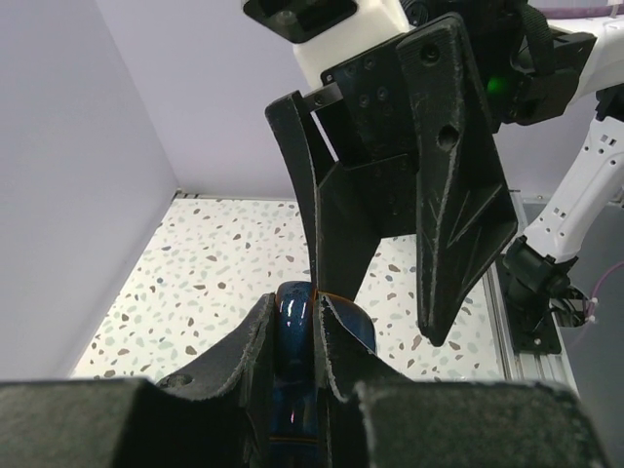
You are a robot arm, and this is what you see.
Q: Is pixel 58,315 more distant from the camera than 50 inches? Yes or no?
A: no
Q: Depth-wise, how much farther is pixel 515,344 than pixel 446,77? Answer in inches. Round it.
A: 18 inches farther.
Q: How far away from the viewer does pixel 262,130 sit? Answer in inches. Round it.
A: That's 33 inches.
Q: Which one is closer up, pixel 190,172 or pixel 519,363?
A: It looks like pixel 519,363 is nearer.
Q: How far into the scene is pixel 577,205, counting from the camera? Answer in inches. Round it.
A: That's 19 inches.
